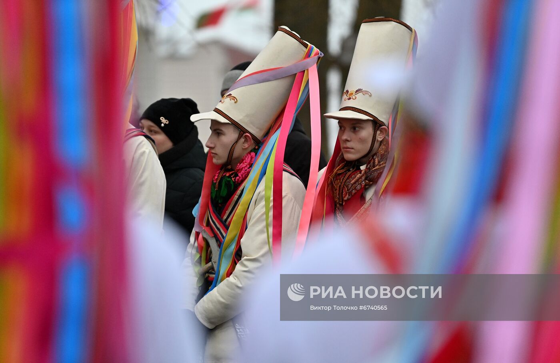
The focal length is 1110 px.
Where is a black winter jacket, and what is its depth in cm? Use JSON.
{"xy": [183, 179], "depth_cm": 488.8}
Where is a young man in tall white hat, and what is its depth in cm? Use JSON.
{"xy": [365, 123], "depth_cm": 383.5}
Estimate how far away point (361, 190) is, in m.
3.744
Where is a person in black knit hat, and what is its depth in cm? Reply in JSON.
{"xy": [177, 155], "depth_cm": 491.9}
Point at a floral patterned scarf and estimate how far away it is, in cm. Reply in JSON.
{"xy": [355, 183], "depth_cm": 376.6}
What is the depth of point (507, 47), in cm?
224.9
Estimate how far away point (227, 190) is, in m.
3.990
